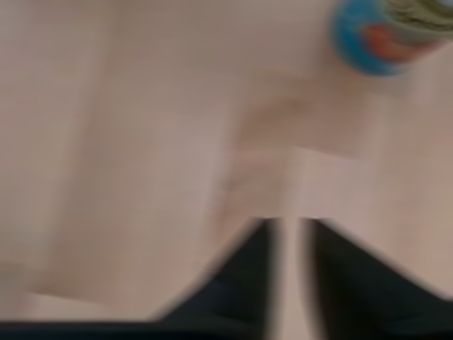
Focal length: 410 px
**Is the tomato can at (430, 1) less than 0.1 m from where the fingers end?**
No.

